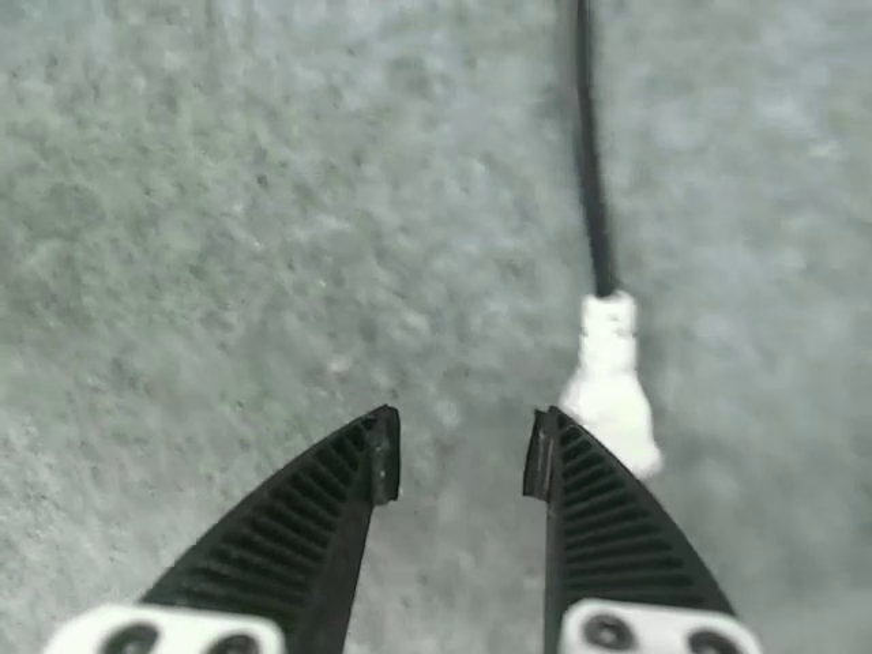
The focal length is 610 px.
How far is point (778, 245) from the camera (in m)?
0.12
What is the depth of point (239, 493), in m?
0.17
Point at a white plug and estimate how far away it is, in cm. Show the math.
Position in the image: (604, 398)
Opposite edges: (561, 397), (639, 383)
Size in the image = √((639 − 561)² + (397 − 383)²) = 79 px
Physical size ≈ 1.7 cm
Distance from the camera = focal length × physical size / size in the image = 610 × 1.7 / 79 = 13.1 cm
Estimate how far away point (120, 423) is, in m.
0.17
